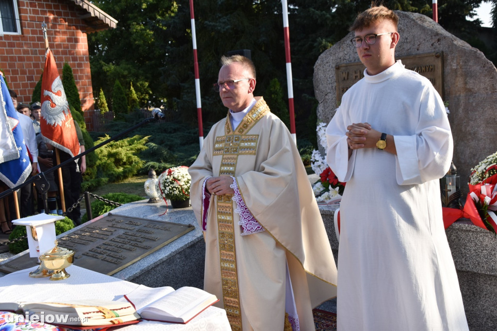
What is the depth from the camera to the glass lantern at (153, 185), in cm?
521.5
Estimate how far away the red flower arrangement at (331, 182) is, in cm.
415.6
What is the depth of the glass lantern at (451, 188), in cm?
354.9
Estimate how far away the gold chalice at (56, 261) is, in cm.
284.2
